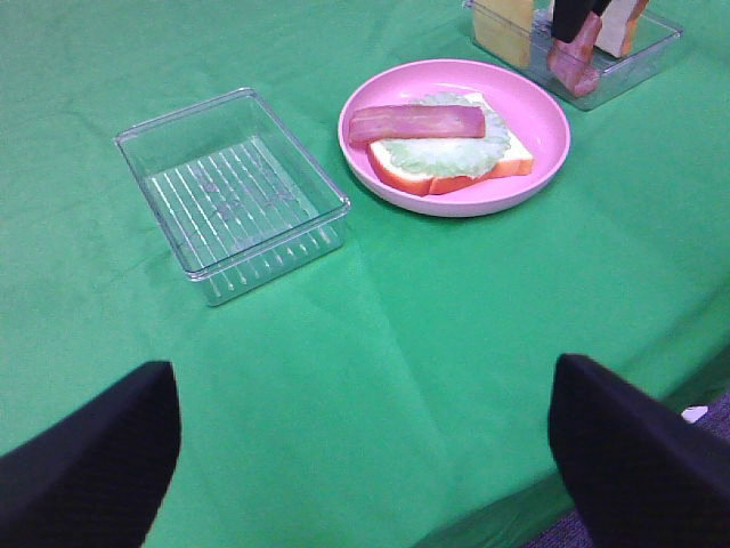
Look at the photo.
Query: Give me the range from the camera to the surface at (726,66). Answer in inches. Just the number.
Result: 24.5
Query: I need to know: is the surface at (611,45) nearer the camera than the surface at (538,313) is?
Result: no
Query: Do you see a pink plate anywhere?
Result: yes
